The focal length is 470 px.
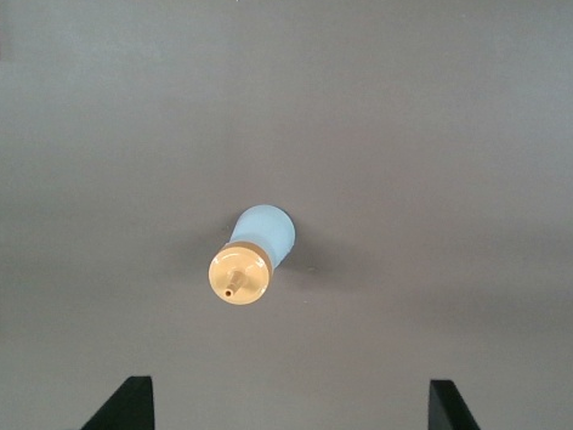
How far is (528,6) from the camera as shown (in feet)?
1.591

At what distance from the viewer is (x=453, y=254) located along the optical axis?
1.798 feet

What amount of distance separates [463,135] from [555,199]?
0.439 feet

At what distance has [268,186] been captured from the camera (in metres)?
0.557

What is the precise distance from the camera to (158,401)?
631mm

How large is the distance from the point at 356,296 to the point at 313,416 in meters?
0.175

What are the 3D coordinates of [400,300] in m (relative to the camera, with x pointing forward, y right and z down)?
(0.567, 0.140, 0.105)

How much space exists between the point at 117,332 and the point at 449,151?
1.539ft

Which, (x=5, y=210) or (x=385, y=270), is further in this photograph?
(x=5, y=210)

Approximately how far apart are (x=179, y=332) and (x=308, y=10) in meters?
0.417

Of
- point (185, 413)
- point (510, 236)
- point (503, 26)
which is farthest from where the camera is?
point (185, 413)

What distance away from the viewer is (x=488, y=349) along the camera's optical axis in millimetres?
567

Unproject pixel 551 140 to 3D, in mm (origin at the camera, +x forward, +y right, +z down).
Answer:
(509, 302, -85)

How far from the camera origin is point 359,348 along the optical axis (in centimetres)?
58.6

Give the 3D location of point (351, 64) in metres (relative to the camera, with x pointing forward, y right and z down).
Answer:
(0.519, 0.073, -0.167)

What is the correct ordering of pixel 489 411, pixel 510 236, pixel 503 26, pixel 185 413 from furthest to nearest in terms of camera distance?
1. pixel 185 413
2. pixel 489 411
3. pixel 510 236
4. pixel 503 26

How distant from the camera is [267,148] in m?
0.548

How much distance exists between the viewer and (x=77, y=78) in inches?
21.93

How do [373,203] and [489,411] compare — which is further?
[489,411]

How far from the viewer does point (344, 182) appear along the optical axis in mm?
546

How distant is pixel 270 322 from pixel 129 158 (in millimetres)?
260

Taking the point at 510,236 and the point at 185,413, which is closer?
the point at 510,236

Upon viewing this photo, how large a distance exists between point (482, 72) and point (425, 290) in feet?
0.859
